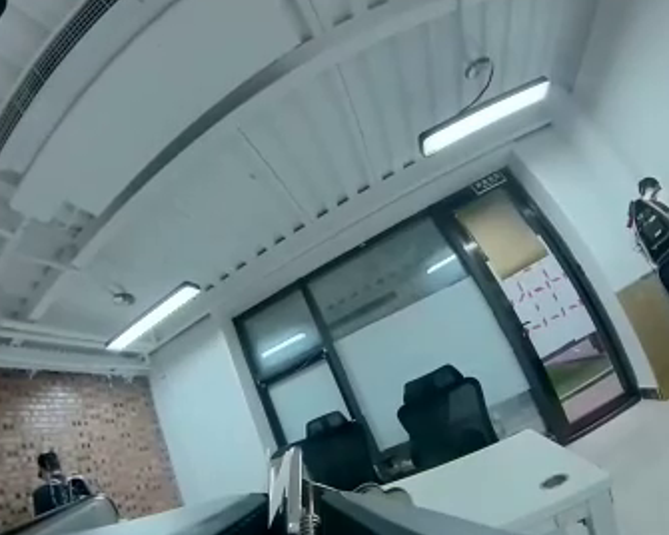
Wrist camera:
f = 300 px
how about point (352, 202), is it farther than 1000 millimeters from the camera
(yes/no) yes
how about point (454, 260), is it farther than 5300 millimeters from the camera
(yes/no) no
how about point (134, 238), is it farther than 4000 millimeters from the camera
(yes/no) no
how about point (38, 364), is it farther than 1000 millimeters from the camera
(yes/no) yes
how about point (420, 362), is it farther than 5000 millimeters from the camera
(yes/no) no
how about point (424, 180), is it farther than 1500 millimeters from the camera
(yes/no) yes
